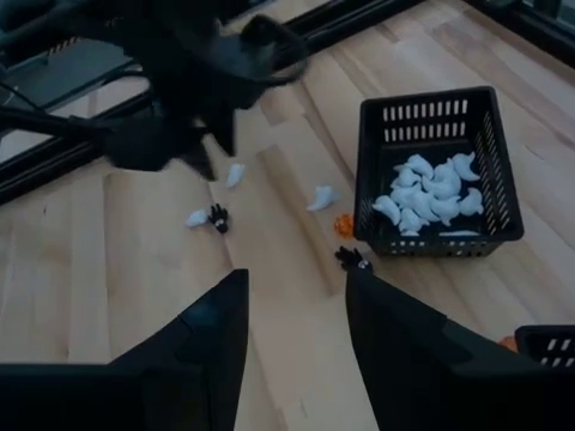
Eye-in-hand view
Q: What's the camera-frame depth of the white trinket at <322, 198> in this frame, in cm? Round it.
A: 40 cm
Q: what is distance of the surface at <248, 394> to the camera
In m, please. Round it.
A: 0.31 m
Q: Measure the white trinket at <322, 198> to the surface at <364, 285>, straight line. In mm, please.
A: 303 mm
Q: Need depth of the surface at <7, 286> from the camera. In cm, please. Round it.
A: 44 cm
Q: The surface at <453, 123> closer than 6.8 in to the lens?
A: No
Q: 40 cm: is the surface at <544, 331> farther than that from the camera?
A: No
